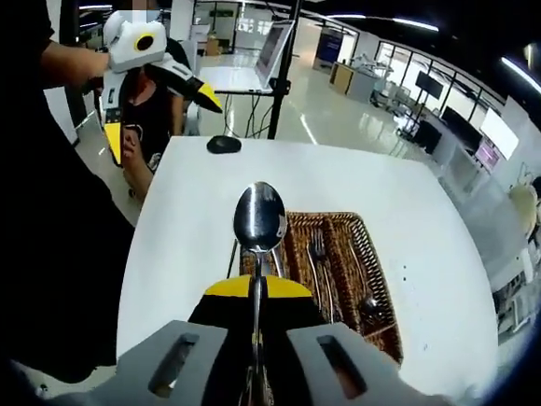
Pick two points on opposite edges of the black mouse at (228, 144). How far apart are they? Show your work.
True span ≈ 9.9 cm
Opposite edges: (207, 144), (241, 144)
Span in pixels = 241 - 207 = 34 px
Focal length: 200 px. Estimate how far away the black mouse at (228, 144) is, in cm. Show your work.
Depth = focal length × true span / span in pixels = 200 × 9.9 / 34 = 58.2 cm
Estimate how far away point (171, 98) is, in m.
0.873
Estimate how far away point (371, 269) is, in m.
0.320
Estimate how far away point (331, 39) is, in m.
4.611
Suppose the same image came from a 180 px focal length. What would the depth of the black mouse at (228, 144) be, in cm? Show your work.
Depth = focal length × true span / span in pixels = 180 × 9.9 / 34 = 52.4 cm
